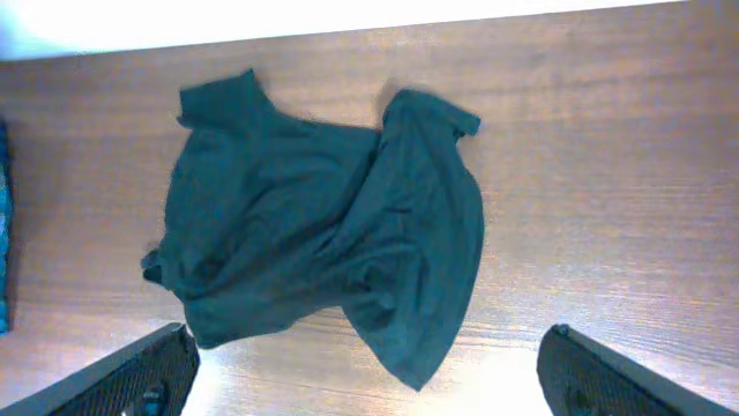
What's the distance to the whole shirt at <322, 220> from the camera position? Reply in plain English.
The depth of the whole shirt at <322, 220> is 49.2 cm.
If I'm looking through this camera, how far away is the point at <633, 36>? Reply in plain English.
Measured from the camera, the point at <633, 36> is 45.4 cm away.
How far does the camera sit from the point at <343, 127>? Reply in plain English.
The point at <343, 127> lies at roughly 51.3 cm from the camera.
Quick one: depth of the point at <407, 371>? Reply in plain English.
In camera coordinates, the point at <407, 371> has a depth of 44.0 cm.
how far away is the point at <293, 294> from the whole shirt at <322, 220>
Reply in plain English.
From the whole shirt at <322, 220> to the point at <293, 294> it is 10.2 cm.
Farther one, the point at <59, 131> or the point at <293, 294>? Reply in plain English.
Measured from the camera, the farther of the point at <59, 131> and the point at <293, 294> is the point at <59, 131>.
